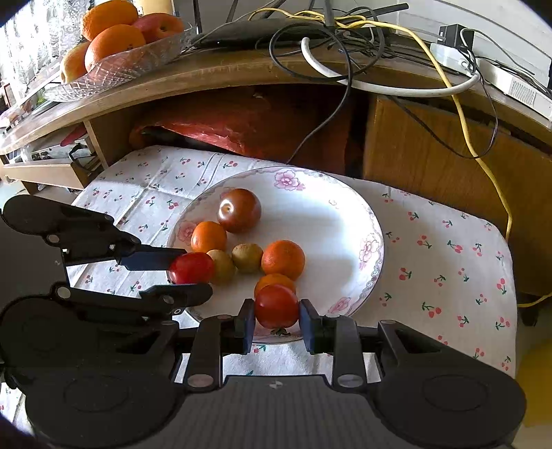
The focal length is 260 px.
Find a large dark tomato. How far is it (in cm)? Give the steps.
Location: (240, 204)
Endpoints: (239, 188), (239, 232)
Apparent size = 232 − 188 = 44 px
True size ≈ 4.0 cm
Distance from the camera = focal length × true size / apparent size = 260 × 4.0 / 44 = 23.6 cm
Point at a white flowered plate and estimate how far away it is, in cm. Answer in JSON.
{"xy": [309, 208], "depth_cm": 25.3}
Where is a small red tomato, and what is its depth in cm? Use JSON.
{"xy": [190, 267], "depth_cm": 17.6}
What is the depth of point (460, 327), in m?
0.166
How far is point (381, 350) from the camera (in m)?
0.079
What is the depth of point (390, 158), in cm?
24.2
